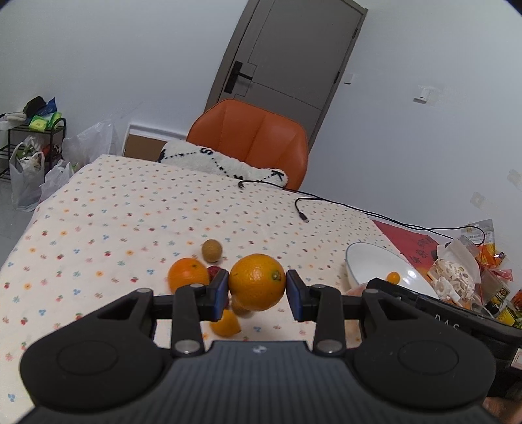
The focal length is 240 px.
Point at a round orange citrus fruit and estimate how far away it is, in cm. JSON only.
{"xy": [258, 279], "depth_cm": 13.8}
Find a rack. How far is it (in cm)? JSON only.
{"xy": [62, 128], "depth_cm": 116.2}
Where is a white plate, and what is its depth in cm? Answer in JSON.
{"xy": [368, 261], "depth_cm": 38.8}
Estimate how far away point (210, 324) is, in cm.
20.0
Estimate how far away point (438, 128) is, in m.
0.861
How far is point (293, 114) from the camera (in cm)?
168.9
